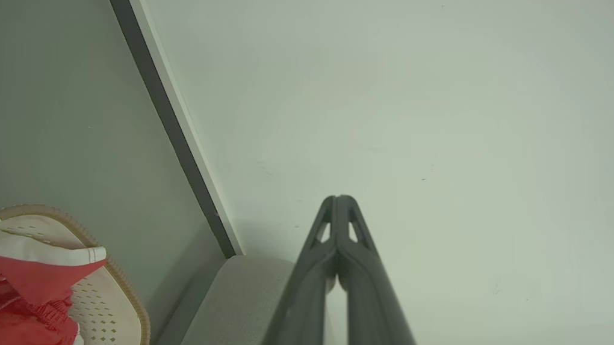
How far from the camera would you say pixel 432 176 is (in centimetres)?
67.1

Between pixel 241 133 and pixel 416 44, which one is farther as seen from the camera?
pixel 241 133

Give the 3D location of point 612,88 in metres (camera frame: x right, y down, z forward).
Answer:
(0.606, -0.173, 0.507)

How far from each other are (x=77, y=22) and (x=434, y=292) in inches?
42.05

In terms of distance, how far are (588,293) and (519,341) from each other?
11.07 inches

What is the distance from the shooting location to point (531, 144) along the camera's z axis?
59.1 cm

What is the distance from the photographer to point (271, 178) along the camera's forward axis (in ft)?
2.417

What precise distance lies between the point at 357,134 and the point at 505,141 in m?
0.327

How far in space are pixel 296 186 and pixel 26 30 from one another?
1.776 feet

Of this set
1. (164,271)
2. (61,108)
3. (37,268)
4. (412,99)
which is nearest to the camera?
(37,268)

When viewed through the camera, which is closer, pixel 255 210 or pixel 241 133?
pixel 241 133

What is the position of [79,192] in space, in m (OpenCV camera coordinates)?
(-0.388, 0.034, 0.521)

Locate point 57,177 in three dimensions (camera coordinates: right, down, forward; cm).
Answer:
(-39.9, 0.7, 48.9)

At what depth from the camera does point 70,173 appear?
50.9 centimetres

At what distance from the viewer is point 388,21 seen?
53.5 cm

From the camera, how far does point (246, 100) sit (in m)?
0.646

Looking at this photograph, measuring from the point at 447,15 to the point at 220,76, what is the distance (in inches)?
17.74

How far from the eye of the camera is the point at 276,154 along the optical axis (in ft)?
2.304

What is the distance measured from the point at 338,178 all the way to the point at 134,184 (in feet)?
1.462

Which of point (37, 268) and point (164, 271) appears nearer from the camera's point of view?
point (37, 268)

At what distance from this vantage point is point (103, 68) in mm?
582

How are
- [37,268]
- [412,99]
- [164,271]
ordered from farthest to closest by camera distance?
1. [164,271]
2. [412,99]
3. [37,268]

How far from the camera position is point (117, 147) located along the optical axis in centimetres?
60.5
